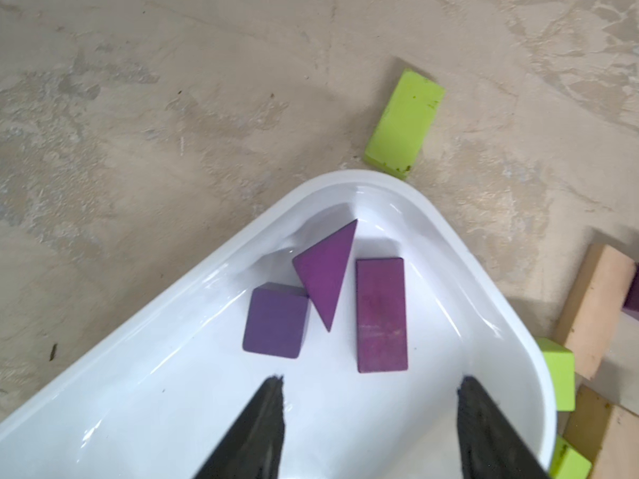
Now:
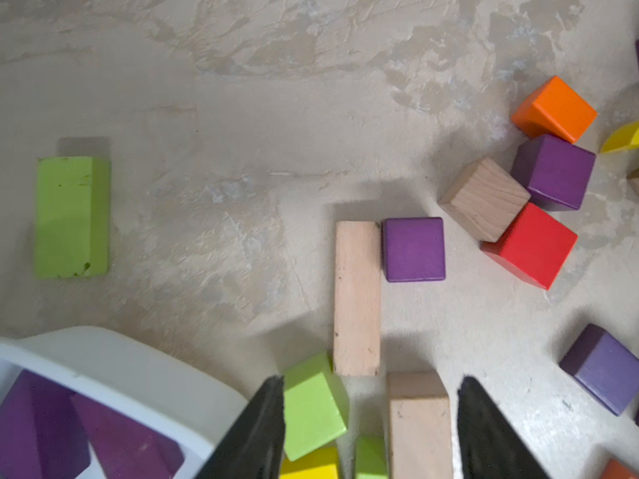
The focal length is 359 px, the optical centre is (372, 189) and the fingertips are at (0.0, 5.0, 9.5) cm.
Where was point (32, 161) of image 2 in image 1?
[383, 64]
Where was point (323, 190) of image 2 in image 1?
[588, 213]
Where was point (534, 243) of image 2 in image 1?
out of view
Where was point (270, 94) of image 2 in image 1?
[577, 118]
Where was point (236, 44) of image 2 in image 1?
[566, 67]
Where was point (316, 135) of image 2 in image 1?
[599, 168]
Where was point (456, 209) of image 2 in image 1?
out of view
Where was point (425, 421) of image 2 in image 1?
[635, 438]
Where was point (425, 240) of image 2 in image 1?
out of view
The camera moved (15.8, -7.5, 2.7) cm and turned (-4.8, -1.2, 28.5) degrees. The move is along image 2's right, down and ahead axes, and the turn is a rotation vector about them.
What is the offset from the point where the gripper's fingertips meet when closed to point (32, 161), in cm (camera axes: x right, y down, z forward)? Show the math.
Same point in image 1: (383, 64)
Lens distortion: small
Without the rotation = (383, 64) rotated by (4.8, 1.2, -28.5) degrees = (320, 39)
Shift in x = 320 − 32 = 288 px
Pixels from centre = 320 − 372 = -52 px
Depth = (focal length × move right − pixels from centre × move ahead) ÷ shift = (359 × 15.8 − (-52) × 2.7) ÷ 288 = (5672.2 − (-140.4)) ÷ 288 = 5812.6 ÷ 288 = 20.2 cm
Right of the camera = (x − centre x) × depth ÷ focal length = (32 − 372) × 20.2 ÷ 359 = -19.1 cm
Down from the camera = (y − centre y) × depth ÷ focal length = (161 − 189) × 20.2 ÷ 359 = -1.6 cm
From the fingertips = (right, down, depth) − fingertips = (-19.1, -1.6, 20.2) − (0.0, 5.0, 9.5) = (-19.1, -6.6, 10.7) cm
Between the fingers? no
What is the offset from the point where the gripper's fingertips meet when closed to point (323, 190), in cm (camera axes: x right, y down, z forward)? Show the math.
Same point in image 1: (588, 213)
Lens distortion: small
Without the rotation = (588, 213) rotated by (4.8, 1.2, -28.5) degrees = (578, 74)
Shift in x = 578 − 323 = 255 px
Pixels from centre = 578 − 372 = 206 px
Depth = (focal length × move right − pixels from centre × move ahead) ÷ shift = (359 × 15.8 − 206 × 2.7) ÷ 255 = (5672.2 − 556.2) ÷ 255 = 5116 ÷ 255 = 20.1 cm
Right of the camera = (x − centre x) × depth ÷ focal length = (323 − 372) × 20.1 ÷ 359 = -2.7 cm
Down from the camera = (y − centre y) × depth ÷ focal length = (190 − 189) × 20.1 ÷ 359 = 0.1 cm
From the fingertips = (right, down, depth) − fingertips = (-2.7, 0.1, 20.1) − (0.0, 5.0, 9.5) = (-2.7, -4.9, 10.6) cm
Between the fingers? no
